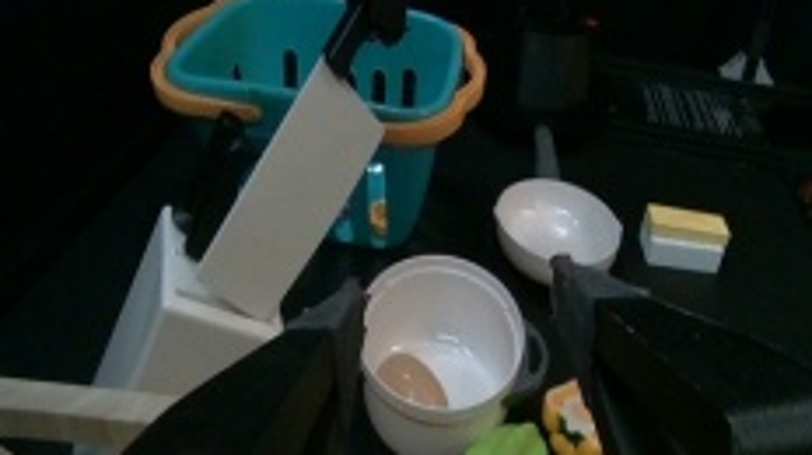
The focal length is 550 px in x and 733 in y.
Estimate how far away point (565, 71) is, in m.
0.727
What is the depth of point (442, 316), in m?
0.452
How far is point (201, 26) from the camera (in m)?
0.536
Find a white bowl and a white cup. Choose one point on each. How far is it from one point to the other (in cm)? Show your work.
White bowl: at (551, 222), depth ≈ 57.9 cm
White cup: at (439, 351), depth ≈ 44.9 cm
Gap across the image ≈ 13.9 cm
Depth gap = 57.9 − 44.9 = 13.0 cm
Straight-line distance = √(gap across the image² + depth gap²) = √(13.9² + 13.0²) = 19.0 cm
